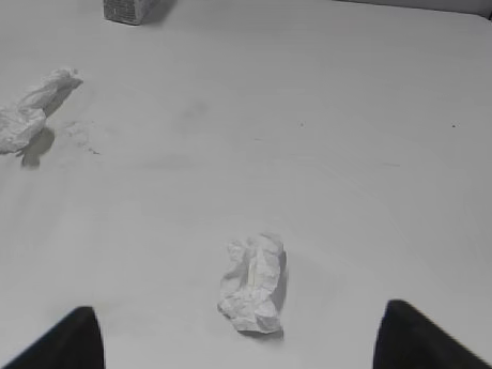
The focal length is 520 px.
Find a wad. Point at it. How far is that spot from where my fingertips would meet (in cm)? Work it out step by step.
Where the fingertips would meet: at (243, 347), depth ≈ 12.1 cm
Wad: at (254, 282), depth ≈ 37.4 cm
Ahead = object depth - fingertip depth = 37.4 - 12.1 = 25.3 cm
Right of the fingertips ≈ 0.5 cm
Down from the fingertips ≈ 0.7 cm
Distance = √(ahead² + right² + down²) = √(25.3² + 0.5² + 0.7²) = 25.3 cm
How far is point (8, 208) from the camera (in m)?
0.409
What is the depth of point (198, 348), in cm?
34.4
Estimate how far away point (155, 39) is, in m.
0.560
